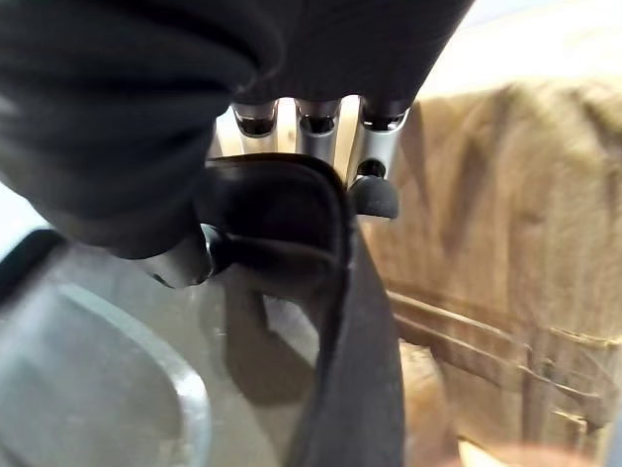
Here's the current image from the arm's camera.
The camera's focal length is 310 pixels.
distance the surface at x=305, y=301 and the surface at x=83, y=231
No need to be exact.
roughly 7 centimetres
distance the surface at x=589, y=238 and the surface at x=382, y=304
No need to be exact.
roughly 9 centimetres
distance the surface at x=483, y=134 and the surface at x=181, y=273
No need to be exact.
roughly 13 centimetres
Which is the far one, the surface at x=83, y=231 or the surface at x=181, y=273?
The surface at x=181, y=273, by depth.
Is the surface at x=382, y=304 further away from the camera than the surface at x=483, y=134? (Y/N)
N
